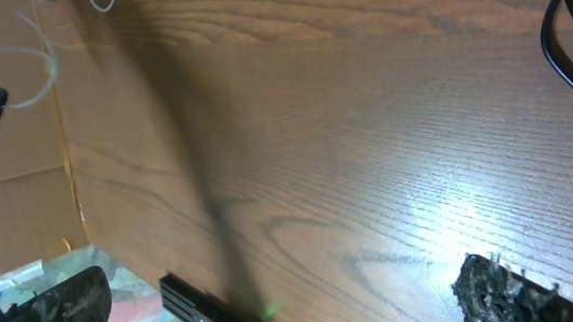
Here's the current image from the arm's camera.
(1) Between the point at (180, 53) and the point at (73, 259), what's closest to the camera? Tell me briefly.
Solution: Should be the point at (180, 53).
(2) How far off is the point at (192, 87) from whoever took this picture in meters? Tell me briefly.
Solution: The point at (192, 87) sits about 0.440 m away.
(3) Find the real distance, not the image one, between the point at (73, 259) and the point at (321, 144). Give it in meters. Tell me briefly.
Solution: Somewhere around 0.784 m.
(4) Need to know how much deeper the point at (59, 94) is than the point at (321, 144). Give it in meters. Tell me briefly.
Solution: I'd say 0.376 m.
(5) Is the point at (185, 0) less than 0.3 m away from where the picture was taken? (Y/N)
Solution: N.
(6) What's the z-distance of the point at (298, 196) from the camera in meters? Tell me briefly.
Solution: Depth: 0.376 m.
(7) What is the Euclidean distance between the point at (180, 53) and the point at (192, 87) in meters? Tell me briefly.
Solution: Just about 0.046 m.
